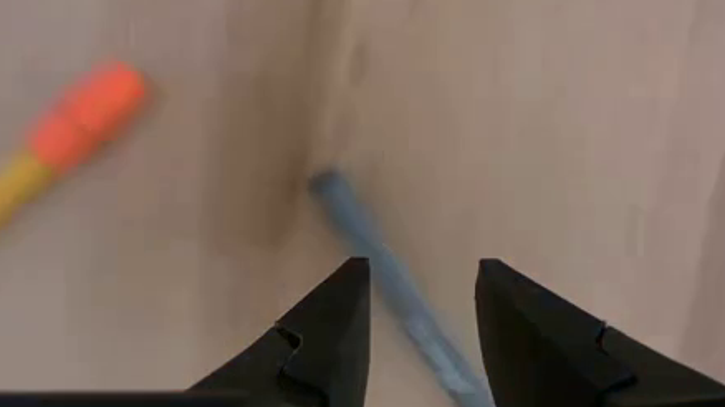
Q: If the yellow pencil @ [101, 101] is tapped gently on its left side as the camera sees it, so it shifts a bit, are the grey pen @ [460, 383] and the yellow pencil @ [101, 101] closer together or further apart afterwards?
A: Closer together.
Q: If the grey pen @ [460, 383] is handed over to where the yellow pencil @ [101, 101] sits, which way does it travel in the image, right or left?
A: Left.
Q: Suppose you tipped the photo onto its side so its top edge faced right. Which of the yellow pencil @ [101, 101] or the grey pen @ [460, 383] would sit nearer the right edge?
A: The yellow pencil.
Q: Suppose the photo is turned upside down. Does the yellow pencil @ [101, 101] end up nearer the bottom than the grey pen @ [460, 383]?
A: Yes.
